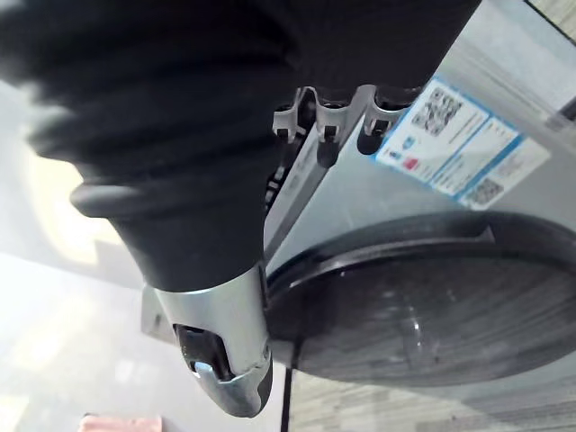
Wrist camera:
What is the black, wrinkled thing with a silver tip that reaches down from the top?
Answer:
It is part of a robot hand, with a metal finger at its end.
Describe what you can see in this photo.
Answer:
A robot hand with a black covering and silver metal finger parts reaches in from the top of the view. Behind it is a pale grey surface with a large dark, glossy rounded panel and a label. Bright white surfaces fill the left side, and a small pink object is near the bottom edge.
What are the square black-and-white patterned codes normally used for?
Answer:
Scanning to open information
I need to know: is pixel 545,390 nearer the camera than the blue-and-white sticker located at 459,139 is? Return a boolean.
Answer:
false
